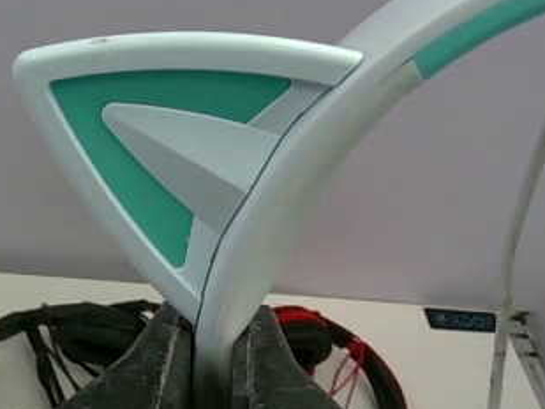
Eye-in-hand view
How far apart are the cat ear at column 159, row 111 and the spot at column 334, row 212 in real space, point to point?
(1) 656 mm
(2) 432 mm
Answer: 1
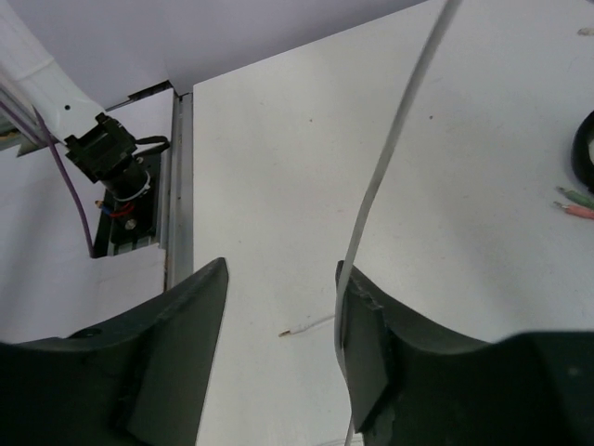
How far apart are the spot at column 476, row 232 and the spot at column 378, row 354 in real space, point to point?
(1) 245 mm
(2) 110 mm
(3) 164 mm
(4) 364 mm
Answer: 4
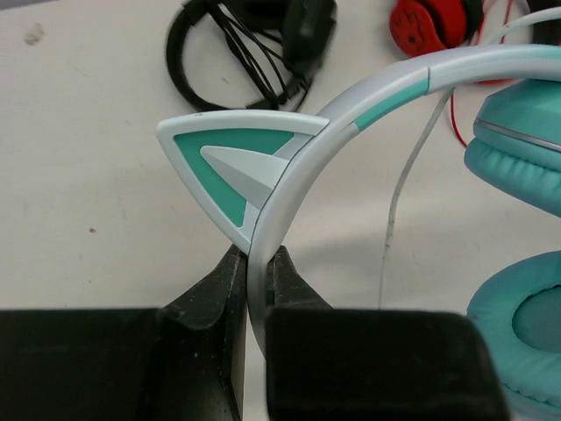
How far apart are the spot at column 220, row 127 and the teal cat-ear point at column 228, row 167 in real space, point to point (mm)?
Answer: 13 mm
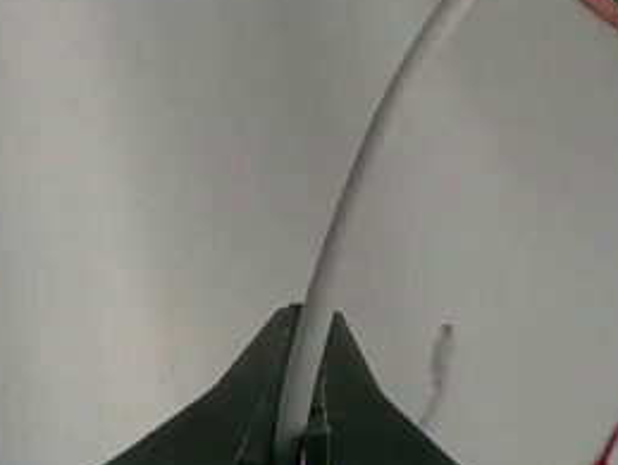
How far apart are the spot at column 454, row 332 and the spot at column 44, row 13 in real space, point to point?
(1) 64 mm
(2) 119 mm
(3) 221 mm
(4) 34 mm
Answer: 3
